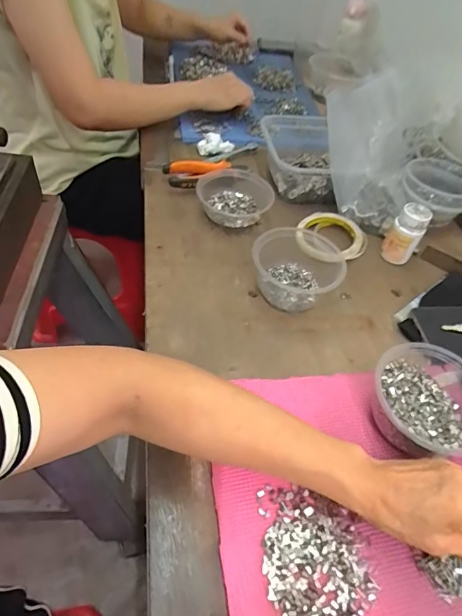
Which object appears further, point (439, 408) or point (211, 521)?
point (439, 408)

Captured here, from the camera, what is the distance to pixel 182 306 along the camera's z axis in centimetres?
51.6

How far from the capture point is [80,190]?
87.1cm

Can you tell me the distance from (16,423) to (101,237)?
33.15 inches

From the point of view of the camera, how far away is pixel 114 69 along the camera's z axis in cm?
87.5

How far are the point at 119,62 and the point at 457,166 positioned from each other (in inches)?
27.14

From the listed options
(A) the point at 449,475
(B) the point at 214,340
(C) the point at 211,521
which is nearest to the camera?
(A) the point at 449,475

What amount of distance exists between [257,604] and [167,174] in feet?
1.85

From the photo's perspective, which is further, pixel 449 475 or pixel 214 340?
pixel 214 340

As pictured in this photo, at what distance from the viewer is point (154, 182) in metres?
0.65

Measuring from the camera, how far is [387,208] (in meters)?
0.64

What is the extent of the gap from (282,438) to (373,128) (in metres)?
0.46

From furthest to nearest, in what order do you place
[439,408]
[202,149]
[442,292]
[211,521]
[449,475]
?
[202,149] > [442,292] > [439,408] > [211,521] > [449,475]

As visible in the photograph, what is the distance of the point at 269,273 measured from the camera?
21.40 inches

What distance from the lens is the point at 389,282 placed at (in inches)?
23.28

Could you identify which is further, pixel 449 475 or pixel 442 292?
pixel 442 292

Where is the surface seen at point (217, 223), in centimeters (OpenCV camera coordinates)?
(-2.1, -12.5, 60.9)

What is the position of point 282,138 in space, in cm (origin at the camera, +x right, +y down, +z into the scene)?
(9.8, -32.1, 78.1)

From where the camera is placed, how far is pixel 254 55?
39.49 inches

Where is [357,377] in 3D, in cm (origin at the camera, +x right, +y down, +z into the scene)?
(14.0, 7.8, 45.9)

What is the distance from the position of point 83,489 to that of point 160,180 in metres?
0.59

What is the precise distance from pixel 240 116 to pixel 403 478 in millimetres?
682

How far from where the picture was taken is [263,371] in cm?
47.3
